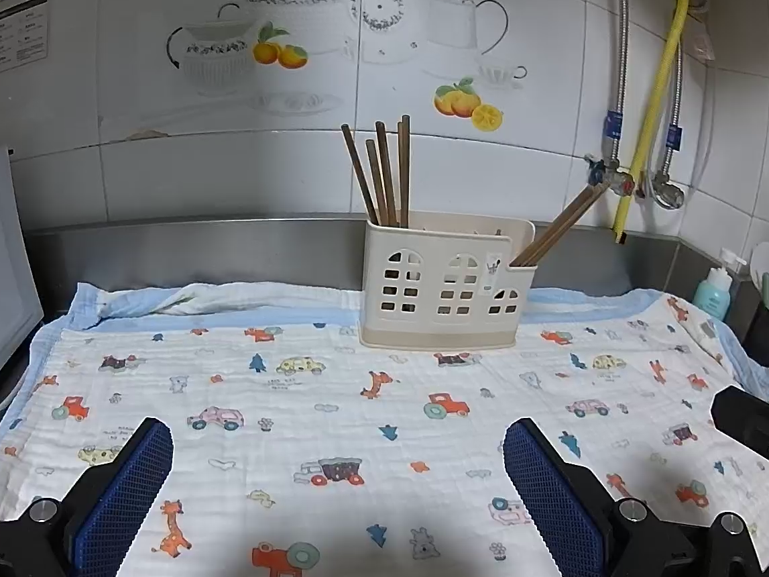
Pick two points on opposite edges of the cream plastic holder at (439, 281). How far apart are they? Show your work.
Physical size ≈ 15.5 cm
Edges: (445, 349), (453, 214)
Apparent size = √((453 - 445)² + (349 - 214)²) = 135 px
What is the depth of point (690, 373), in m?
0.414
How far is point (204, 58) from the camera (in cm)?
41.2
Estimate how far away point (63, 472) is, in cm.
27.4
